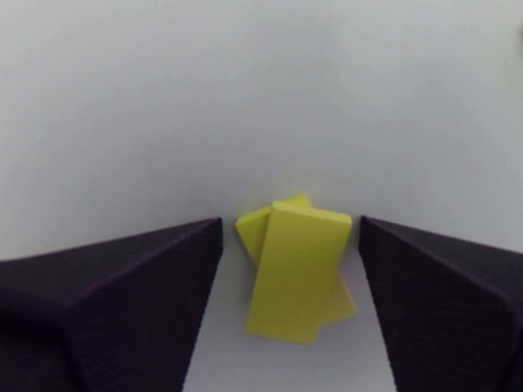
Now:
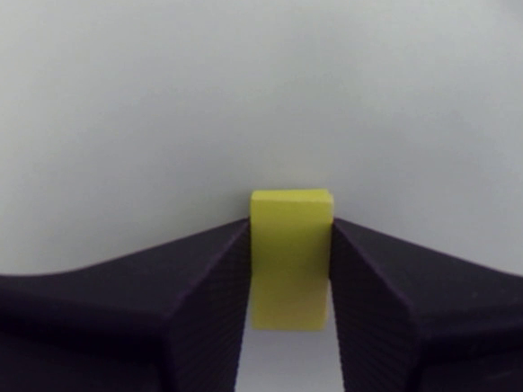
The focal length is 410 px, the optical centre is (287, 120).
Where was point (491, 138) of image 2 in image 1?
[448, 77]
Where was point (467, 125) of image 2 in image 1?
[420, 65]
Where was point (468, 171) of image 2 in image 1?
[429, 114]
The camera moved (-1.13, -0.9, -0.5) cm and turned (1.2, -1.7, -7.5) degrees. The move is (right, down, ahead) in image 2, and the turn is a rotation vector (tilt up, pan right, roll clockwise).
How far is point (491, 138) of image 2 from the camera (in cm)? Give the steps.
Same point in image 1: (448, 77)
Lens distortion: too large to triangulate
Depth ≈ 11.0 cm
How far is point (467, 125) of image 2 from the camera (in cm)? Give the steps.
Same point in image 1: (420, 65)
Lens distortion: too large to triangulate
Depth ≈ 11.0 cm
